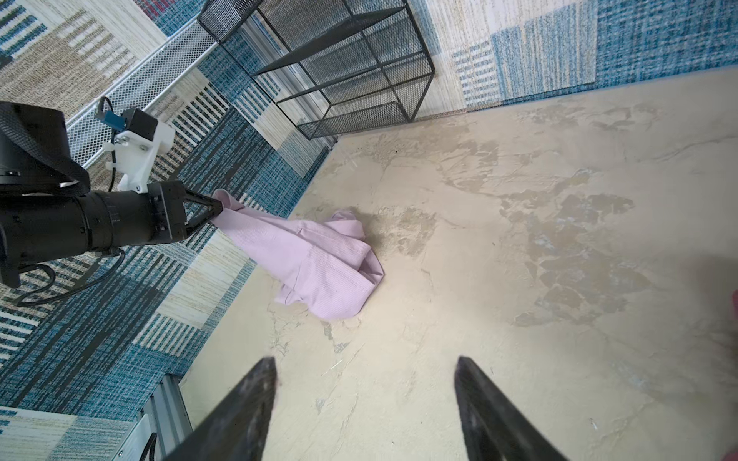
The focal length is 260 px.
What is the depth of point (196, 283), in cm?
63.6
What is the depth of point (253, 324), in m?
0.526
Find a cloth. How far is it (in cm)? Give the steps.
Pixel: (319, 258)
Edge pixels: (240, 248), (383, 273)
Size in the image = √((383 - 240)² + (273 - 248)²) = 145 px
True size ≈ 22.1 cm
Distance from the camera = focal length · true size / size in the image = 260 · 22.1 / 145 = 39.6 cm
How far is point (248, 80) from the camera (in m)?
0.662
